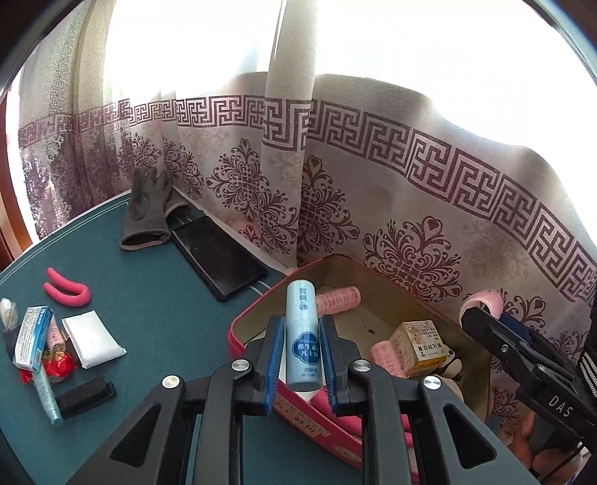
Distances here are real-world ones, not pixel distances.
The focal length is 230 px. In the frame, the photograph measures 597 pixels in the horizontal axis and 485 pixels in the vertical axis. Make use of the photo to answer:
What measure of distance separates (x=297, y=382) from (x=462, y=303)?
234 mm

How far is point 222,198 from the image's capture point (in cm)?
36.5

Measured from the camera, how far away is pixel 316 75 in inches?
7.39

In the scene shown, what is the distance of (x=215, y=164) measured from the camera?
0.323m

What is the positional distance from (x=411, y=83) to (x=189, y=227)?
359 mm

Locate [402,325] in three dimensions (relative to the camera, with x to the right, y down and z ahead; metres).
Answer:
(0.108, 0.067, 0.224)

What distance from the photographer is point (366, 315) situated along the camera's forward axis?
282 mm

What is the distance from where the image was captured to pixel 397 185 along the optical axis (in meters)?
0.205

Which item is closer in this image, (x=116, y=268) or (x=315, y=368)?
(x=315, y=368)

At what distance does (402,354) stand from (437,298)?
85 millimetres

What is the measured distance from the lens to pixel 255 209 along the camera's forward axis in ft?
1.236

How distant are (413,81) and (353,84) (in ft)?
0.204

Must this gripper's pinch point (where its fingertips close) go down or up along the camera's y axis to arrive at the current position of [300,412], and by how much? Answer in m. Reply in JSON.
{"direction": "down", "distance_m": 0.074}

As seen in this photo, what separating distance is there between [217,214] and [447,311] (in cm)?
39.0

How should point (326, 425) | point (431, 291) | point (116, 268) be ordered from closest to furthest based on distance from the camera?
1. point (326, 425)
2. point (431, 291)
3. point (116, 268)

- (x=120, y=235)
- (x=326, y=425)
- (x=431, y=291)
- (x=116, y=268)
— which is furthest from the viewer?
(x=120, y=235)

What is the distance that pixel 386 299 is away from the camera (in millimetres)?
271

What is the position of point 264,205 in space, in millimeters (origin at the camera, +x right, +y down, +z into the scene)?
(-44, -67, 259)

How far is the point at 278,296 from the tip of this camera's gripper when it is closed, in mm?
100

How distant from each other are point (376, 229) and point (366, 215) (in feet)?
0.063

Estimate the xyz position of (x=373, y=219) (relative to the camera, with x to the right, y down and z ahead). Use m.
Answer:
(0.082, -0.049, 0.253)

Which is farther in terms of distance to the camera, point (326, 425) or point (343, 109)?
point (343, 109)

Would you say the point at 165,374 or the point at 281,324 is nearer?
the point at 281,324

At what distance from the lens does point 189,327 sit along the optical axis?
0.231 m

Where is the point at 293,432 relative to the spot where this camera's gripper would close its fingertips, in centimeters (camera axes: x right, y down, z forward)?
(-0.8, 12.2, 4.0)

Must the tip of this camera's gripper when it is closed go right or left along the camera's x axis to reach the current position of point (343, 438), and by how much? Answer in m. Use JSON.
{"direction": "right", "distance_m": 0.028}

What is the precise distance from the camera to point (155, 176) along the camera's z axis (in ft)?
1.251
